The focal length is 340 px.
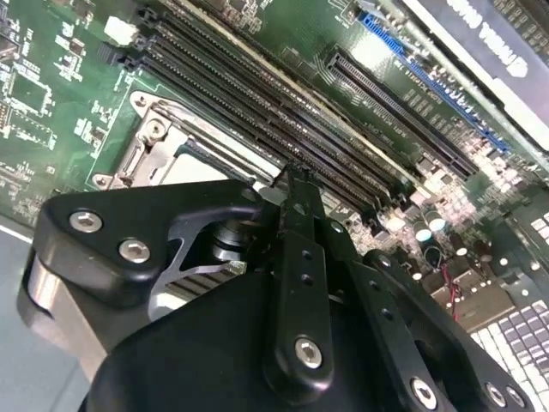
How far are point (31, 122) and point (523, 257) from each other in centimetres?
26.4

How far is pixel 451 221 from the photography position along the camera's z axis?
189 millimetres

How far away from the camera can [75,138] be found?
0.565 feet

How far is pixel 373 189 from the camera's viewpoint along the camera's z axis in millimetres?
176

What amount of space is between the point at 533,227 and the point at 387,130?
0.297 feet

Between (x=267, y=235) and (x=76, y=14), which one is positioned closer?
(x=267, y=235)

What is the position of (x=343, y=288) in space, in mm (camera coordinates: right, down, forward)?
(20, 24, 95)

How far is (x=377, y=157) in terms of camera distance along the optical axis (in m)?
0.17

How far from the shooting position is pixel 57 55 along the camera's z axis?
0.15m

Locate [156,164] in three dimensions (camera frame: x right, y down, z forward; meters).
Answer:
(-0.058, -0.020, 0.170)

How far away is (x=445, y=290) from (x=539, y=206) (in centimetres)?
6.7

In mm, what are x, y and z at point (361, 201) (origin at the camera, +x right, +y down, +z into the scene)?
(47, -2, 181)

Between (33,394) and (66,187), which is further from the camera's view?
(66,187)

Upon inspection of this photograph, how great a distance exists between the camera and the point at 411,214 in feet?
0.54

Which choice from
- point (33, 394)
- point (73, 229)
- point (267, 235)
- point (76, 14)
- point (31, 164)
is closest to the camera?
point (73, 229)

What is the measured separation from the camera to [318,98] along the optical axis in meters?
0.15

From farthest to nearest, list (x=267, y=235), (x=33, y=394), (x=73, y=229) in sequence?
(x=33, y=394)
(x=267, y=235)
(x=73, y=229)

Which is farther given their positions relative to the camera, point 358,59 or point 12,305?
point 12,305

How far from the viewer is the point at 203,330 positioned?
0.07 m

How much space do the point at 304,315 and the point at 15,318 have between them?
0.18 metres

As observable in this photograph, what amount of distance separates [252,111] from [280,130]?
16 millimetres

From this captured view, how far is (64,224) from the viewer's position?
0.07m

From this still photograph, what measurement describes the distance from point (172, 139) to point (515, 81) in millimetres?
134
